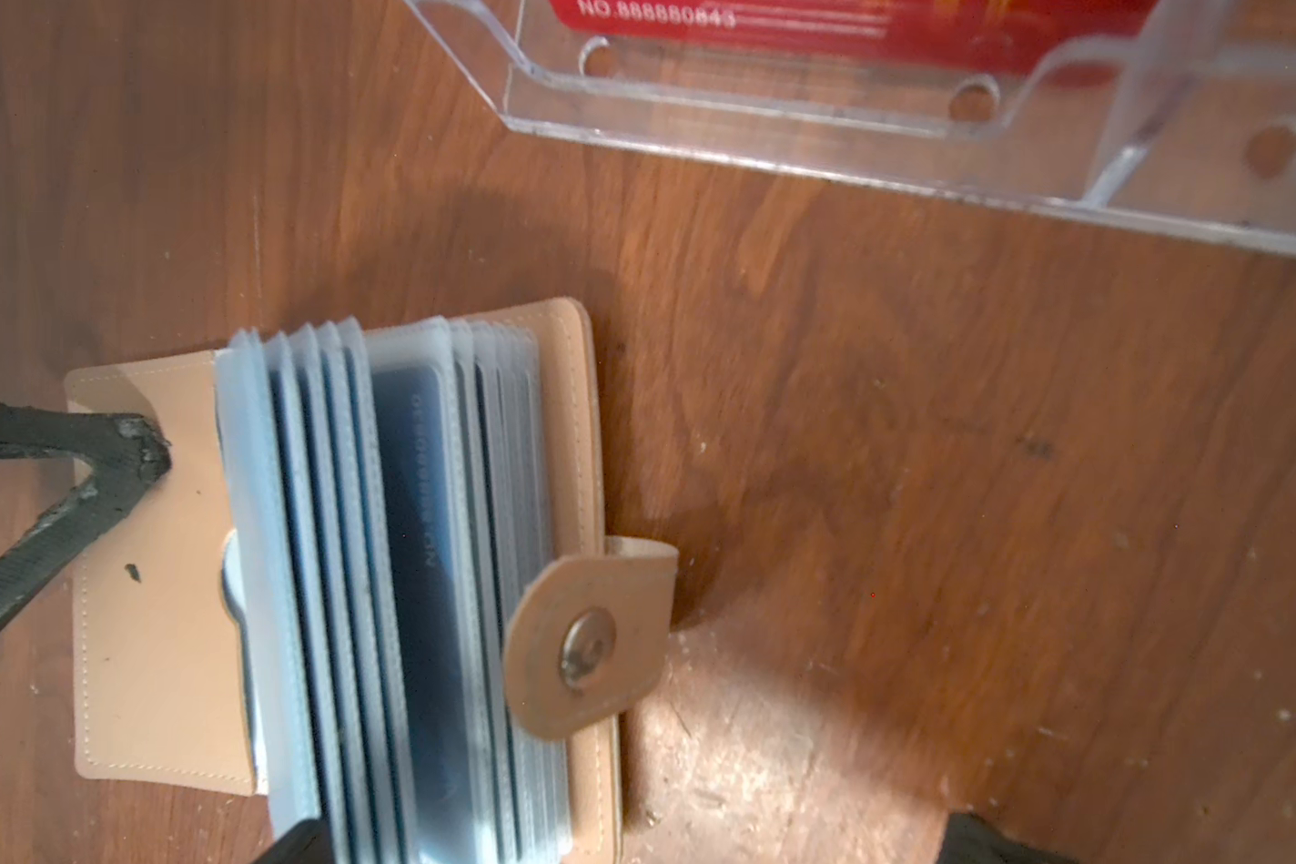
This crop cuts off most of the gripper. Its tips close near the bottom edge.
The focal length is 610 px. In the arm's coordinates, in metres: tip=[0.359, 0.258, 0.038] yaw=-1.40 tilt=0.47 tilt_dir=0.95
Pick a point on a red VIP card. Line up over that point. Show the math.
Red VIP card: pixel (984, 20)
Going straight down, the gripper lands at: (691, 767)
Offset right in the image ≈ 0.041 m
Offset up in the image ≈ 0.111 m
Image right, in the arm's axes = (cos(yaw), sin(yaw)) = (cos(-1.40), sin(-1.40)) = (0.170, -0.985)
Image up, in the arm's axes = (-sin(yaw), cos(yaw)) = (0.985, 0.170)
Move = offset right × image right + offset up × image up = 0.041 × (0.170, -0.985) + 0.111 × (0.985, 0.170) = (0.116, -0.022) m
New position = tip + move = (0.359, 0.258) + (0.116, -0.022) = (0.475, 0.236) m
Length of the move = √(0.116² + (-0.022)²) = 0.118 m
Already lined up (within 0.02 m)? 0.118 ≥ 0.02, so no
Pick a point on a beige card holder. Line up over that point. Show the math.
Beige card holder: pixel (158, 703)
Going straight down, the gripper lands at: (691, 767)
Offset right in the image ≈ -0.155 m
Offset up in the image ≈ -0.013 m (measured parallel to the ground, though from here the point appears above the landing spot)
Image right, in the arm's axes = (cos(yaw), sin(yaw)) = (cos(-1.40), sin(-1.40)) = (0.170, -0.985)
Image up, in the arm's axes = (-sin(yaw), cos(yaw)) = (0.985, 0.170)
Move = offset right × image right + offset up × image up = -0.155 × (0.170, -0.985) + (-0.013) × (0.985, 0.170) = (-0.039, 0.150) m
New position = tip + move = (0.359, 0.258) + (-0.039, 0.150) = (0.320, 0.408) m
Length of the move = √((-0.039)² + 0.150²) = 0.155 m
Already lined up (within 0.02 m)? 0.155 ≥ 0.02, so no
